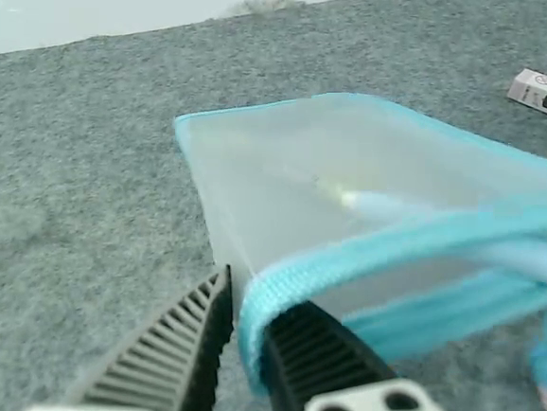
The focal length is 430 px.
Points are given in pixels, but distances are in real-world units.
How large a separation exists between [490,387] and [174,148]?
0.243 m

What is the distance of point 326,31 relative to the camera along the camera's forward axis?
0.408 metres

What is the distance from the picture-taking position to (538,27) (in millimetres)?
373

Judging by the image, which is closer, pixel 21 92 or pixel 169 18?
pixel 21 92

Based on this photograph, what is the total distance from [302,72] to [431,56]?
110mm

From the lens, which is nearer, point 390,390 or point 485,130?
point 390,390

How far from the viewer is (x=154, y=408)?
77 mm

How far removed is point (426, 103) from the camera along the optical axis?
1.047 ft

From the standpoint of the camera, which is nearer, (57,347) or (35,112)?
(57,347)

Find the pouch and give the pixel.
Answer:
(338, 167)

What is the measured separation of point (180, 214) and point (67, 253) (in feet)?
0.225

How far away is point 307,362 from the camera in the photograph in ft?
0.296

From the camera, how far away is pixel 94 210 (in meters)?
0.277

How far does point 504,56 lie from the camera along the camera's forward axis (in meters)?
0.349

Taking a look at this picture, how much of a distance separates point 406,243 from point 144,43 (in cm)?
39.4

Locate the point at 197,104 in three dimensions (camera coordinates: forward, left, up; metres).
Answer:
(0.348, 0.062, 0.082)

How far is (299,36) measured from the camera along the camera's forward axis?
1.333 ft

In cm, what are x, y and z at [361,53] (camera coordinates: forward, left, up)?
(37.7, -7.8, 13.4)
